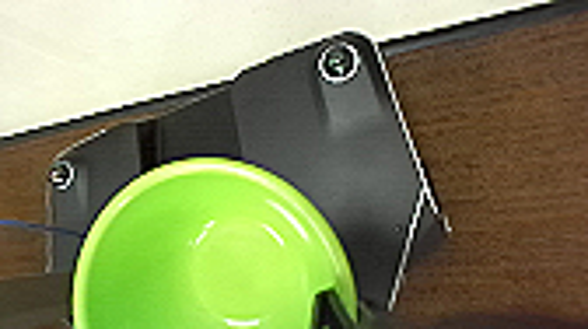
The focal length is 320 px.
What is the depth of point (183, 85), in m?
0.84
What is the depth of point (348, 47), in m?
0.42
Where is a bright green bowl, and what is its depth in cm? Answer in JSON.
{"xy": [211, 253], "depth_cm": 18.7}
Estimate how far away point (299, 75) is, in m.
0.45
